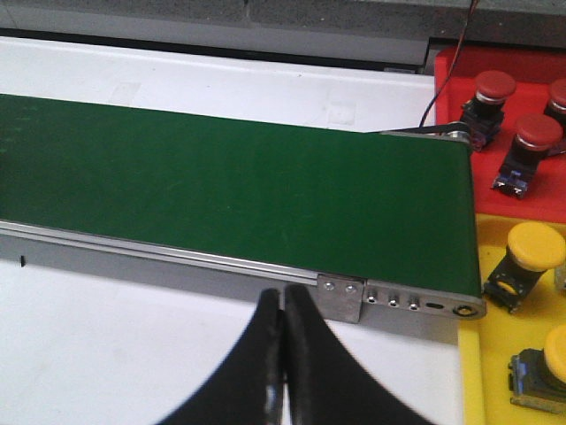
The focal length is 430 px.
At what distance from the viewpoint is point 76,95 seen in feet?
1.860

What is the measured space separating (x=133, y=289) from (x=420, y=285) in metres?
0.244

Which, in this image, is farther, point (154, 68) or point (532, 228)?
point (154, 68)

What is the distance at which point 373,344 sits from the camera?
34.6cm

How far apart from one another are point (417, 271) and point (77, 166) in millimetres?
299

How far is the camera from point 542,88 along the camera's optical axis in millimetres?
522

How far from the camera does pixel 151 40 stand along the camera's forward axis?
619 millimetres

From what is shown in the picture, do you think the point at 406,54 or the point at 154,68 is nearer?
the point at 406,54

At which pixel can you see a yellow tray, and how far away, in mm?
(495, 354), 334 mm

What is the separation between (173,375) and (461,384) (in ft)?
0.691

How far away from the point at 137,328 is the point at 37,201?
134mm

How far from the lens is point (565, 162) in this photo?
44.9 centimetres

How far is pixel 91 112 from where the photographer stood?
0.434m

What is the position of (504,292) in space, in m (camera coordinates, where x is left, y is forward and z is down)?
(-0.171, 0.335, 0.069)

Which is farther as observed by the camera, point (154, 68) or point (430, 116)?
point (154, 68)

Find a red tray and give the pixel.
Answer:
(455, 75)

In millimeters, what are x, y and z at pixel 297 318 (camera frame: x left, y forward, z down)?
(-4, 96, 25)

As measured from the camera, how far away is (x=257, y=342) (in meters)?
0.086

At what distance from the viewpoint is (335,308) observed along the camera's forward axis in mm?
341
